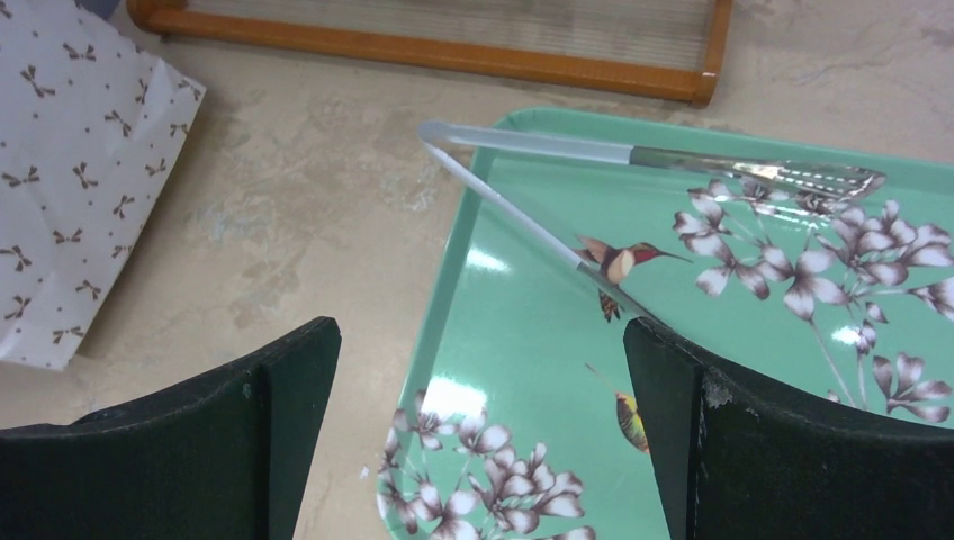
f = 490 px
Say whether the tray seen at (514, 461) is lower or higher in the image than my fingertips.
Lower.
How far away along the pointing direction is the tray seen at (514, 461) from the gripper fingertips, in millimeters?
18 millimeters.
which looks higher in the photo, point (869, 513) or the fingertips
The fingertips.
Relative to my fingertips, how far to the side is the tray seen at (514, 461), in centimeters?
Right: 1.9 centimeters.
